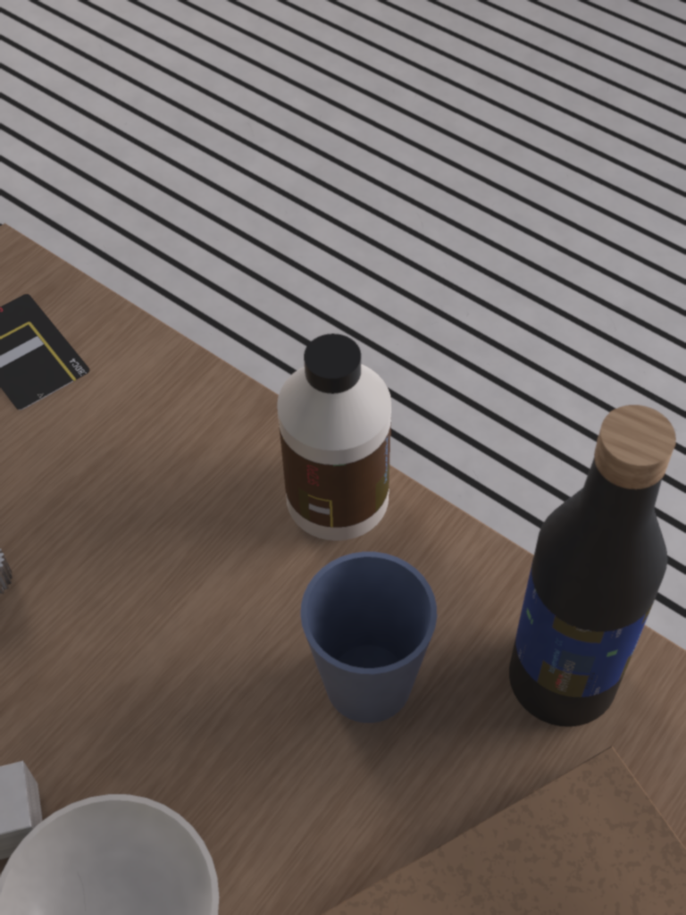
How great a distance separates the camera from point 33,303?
85.0 centimetres

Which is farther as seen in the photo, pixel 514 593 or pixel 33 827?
pixel 514 593

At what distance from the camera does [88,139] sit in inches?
79.54

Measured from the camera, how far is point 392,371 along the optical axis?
174.3cm

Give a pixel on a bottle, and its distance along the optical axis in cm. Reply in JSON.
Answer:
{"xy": [595, 575], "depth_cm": 55.1}

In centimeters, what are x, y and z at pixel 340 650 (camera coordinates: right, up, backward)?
(-0.1, -10.7, -69.1)

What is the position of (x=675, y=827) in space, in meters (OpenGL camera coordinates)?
(0.171, -0.191, -0.643)

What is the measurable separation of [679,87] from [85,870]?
179.6 cm

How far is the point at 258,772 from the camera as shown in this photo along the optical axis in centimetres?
66.3

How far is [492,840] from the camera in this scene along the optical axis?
613 mm

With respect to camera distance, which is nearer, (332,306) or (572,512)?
(572,512)

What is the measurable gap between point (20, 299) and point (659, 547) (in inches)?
19.27

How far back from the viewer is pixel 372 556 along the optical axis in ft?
2.09

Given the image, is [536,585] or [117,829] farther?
[117,829]

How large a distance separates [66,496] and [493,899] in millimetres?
348

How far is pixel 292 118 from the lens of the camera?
6.699ft

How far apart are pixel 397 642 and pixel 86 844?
0.634 ft

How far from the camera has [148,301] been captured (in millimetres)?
1823
